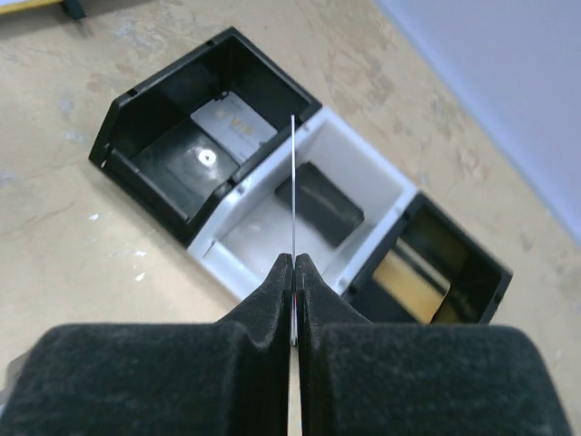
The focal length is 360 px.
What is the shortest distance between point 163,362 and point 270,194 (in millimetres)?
350

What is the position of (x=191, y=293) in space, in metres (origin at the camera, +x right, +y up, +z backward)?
(-0.097, -0.065, -0.328)

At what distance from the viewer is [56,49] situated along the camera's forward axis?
1.221ft

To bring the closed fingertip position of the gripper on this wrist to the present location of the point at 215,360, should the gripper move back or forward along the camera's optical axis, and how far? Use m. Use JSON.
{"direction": "back", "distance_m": 0.117}

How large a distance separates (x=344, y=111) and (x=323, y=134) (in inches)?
4.25

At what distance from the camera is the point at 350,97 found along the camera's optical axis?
0.456 m

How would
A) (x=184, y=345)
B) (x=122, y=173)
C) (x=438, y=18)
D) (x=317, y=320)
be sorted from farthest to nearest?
(x=438, y=18)
(x=122, y=173)
(x=317, y=320)
(x=184, y=345)

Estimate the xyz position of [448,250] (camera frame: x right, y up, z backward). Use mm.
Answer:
(156, -28, -364)

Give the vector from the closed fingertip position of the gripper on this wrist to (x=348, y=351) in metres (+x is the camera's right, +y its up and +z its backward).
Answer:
(0.006, 0.004, 0.117)

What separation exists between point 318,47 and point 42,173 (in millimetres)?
354

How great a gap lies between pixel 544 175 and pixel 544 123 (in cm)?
7.5

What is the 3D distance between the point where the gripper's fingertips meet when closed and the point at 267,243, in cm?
21.3

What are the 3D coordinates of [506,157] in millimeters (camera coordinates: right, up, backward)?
(293, 91, -494)

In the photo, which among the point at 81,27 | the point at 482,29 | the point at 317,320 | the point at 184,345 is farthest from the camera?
the point at 482,29

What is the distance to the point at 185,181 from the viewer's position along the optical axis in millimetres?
360

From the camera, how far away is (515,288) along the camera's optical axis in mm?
426

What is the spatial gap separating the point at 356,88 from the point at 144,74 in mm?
256

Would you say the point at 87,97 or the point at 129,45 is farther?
the point at 129,45

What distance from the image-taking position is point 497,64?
468 millimetres

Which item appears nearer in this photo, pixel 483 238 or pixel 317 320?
pixel 317 320

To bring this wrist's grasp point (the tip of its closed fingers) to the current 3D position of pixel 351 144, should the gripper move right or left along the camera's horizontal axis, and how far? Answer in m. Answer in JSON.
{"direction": "right", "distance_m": 0.054}

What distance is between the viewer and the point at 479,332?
34 millimetres

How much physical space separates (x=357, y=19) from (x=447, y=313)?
416 mm

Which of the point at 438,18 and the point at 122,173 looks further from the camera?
the point at 438,18

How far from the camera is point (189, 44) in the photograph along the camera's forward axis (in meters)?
0.418

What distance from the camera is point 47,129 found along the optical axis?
13.49 inches

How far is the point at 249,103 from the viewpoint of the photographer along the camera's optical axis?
15.67 inches
